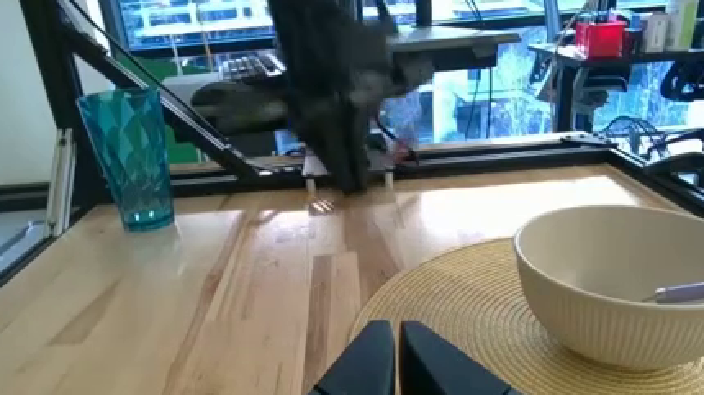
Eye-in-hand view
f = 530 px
Query: how much further does the gripper need to advance to be level with the bowl at pixel x=600, y=254
Report lengths in centimeters.
Result: 29.1 cm
Query: For alignment with the bowl at pixel x=600, y=254, would you move the gripper left or right?
Result: right
